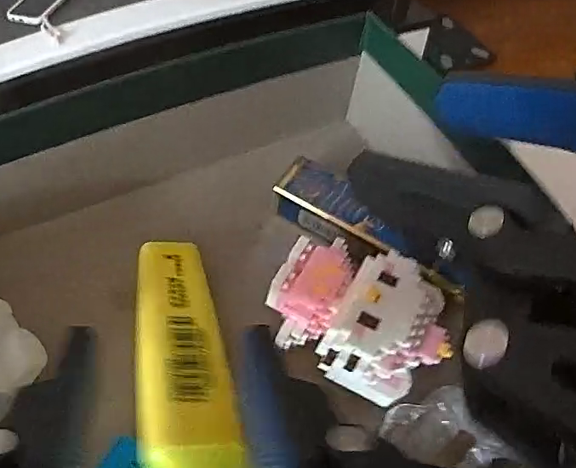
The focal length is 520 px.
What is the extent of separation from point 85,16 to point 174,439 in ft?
2.62

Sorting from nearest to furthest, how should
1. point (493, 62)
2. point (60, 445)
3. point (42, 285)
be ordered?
point (60, 445) → point (42, 285) → point (493, 62)

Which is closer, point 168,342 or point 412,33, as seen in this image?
point 168,342

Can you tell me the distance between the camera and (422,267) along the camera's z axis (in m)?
0.17

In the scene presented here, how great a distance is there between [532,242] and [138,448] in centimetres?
11.3

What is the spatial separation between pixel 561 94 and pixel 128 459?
0.483 feet

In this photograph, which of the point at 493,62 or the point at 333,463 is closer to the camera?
the point at 333,463

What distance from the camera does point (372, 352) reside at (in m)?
0.14

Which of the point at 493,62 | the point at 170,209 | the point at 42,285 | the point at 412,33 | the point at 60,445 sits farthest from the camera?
the point at 493,62

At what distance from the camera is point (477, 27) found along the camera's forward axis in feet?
5.22

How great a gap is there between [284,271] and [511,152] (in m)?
0.08

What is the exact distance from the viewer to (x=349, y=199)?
0.19 meters

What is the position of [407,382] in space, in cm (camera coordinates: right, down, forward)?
(3.7, 4.4, 15.0)

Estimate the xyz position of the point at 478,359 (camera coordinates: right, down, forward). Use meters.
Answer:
(0.029, 0.018, 0.072)

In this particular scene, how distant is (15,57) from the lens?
27.08 inches

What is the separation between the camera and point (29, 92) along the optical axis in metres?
0.72

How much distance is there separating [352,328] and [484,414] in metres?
0.08

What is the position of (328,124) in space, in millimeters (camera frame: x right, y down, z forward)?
(18, -46, 223)

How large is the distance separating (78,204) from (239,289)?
2.65 inches

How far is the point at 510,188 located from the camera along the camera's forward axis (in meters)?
0.10

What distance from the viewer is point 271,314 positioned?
0.578 feet

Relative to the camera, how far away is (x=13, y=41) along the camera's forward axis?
70.7cm

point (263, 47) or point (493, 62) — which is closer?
point (263, 47)
